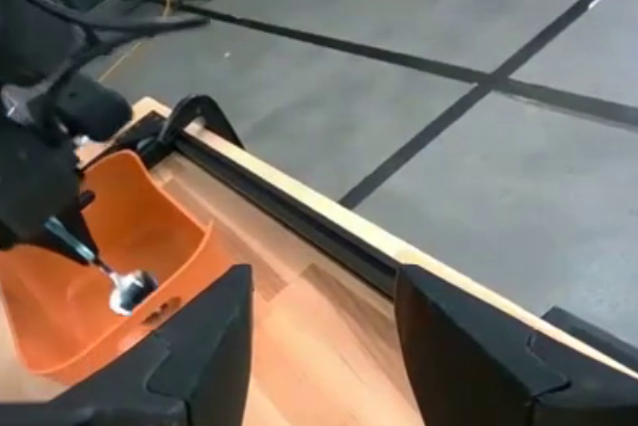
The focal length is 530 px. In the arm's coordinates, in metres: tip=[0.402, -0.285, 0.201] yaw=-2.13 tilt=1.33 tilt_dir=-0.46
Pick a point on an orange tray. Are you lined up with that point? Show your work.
Orange tray: at (160, 240)
Where the gripper would land, going straight down: below the picture
Error right in the picture ≈ -0.203 m
Error up in the picture ≈ 0.294 m
Picture right, in the arm's axes = (cos(yaw), sin(yaw)) = (cos(-2.13), sin(-2.13)) = (-0.531, -0.848)
Picture up, in the arm's axes = (-sin(yaw), cos(yaw)) = (0.848, -0.531)
Move = error right × picture right + error up × picture up = -0.203 × (-0.531, -0.848) + 0.294 × (0.848, -0.531) = (0.357, 0.016) m
Goal = tip + move = (0.402, -0.285) + (0.357, 0.016) = (0.759, -0.269) m
Distance to move = √(0.357² + 0.016²) = 0.357 m
Lined up (within 0.02 m)? 0.357 ≥ 0.02, so no
